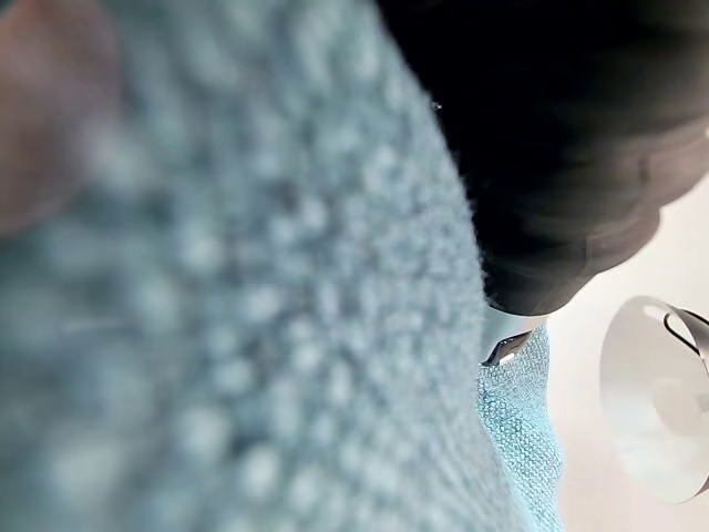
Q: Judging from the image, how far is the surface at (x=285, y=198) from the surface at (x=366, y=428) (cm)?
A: It's about 2.9 centimetres.
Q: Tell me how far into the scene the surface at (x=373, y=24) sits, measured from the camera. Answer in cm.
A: 4.7 centimetres, roughly.
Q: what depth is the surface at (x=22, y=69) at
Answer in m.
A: I'd say 0.031 metres.
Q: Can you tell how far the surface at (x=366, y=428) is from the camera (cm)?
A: Maybe 4.2 centimetres.
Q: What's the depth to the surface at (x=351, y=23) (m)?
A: 0.040 metres or so.
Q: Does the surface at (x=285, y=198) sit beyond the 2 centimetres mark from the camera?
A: Yep.
